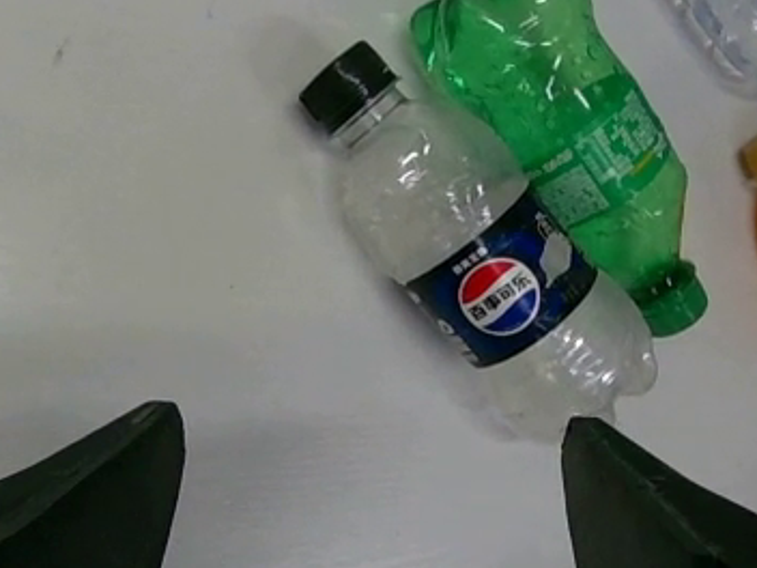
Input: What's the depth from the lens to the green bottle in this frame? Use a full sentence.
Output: As far as I can tell, the green bottle is 28.4 cm from the camera.
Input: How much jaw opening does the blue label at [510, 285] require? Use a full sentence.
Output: The true width of the blue label at [510, 285] is 5.1 cm.
